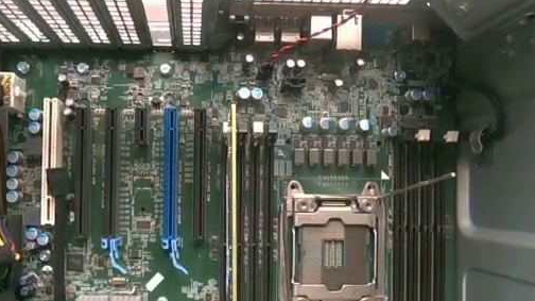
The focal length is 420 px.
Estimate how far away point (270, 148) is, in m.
0.295
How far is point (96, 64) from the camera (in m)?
0.297
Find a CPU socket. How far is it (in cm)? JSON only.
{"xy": [332, 256], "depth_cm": 29.6}
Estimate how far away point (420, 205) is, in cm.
30.1
